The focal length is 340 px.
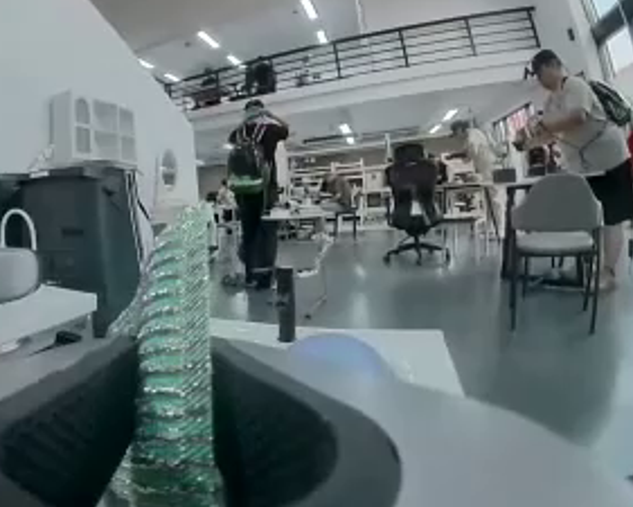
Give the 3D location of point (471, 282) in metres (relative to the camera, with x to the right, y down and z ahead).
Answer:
(1.218, 0.252, 2.843)

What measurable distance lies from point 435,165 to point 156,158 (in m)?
3.124

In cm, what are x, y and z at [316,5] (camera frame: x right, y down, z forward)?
(39.5, -527.0, 641.6)

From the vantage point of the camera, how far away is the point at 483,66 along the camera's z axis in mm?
5428

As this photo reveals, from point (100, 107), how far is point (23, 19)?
1.087 metres

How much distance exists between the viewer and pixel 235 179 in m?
2.477

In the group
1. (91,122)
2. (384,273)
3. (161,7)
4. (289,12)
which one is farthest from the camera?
(289,12)

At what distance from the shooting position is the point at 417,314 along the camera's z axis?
2.302 metres

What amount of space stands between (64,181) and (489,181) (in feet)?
13.776

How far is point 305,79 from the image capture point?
20.972ft

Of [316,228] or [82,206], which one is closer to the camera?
[82,206]

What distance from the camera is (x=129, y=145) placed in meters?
2.942

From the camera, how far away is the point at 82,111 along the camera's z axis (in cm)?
223.6

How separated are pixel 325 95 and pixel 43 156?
5.512 meters

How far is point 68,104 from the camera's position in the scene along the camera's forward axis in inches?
82.20

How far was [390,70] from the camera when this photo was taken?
5.626 meters

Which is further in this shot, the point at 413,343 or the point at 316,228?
the point at 316,228

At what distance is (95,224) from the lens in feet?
4.348

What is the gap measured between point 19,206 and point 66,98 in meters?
1.443

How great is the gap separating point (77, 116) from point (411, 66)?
5.420 m

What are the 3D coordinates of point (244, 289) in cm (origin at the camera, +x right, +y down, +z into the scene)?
(-58.7, 31.5, 289.3)

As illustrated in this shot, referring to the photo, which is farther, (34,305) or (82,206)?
(82,206)

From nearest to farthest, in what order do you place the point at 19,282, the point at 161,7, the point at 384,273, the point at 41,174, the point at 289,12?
1. the point at 19,282
2. the point at 41,174
3. the point at 384,273
4. the point at 161,7
5. the point at 289,12
